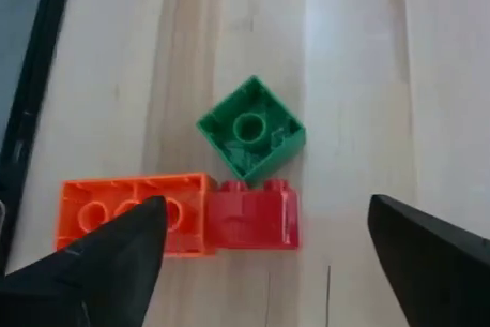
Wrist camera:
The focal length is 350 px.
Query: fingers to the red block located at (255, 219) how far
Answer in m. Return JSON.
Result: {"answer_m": 0.021}
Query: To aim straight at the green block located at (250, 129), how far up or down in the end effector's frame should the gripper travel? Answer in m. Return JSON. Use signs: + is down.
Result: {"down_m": -0.014}
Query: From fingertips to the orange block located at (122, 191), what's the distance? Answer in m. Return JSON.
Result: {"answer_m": 0.071}
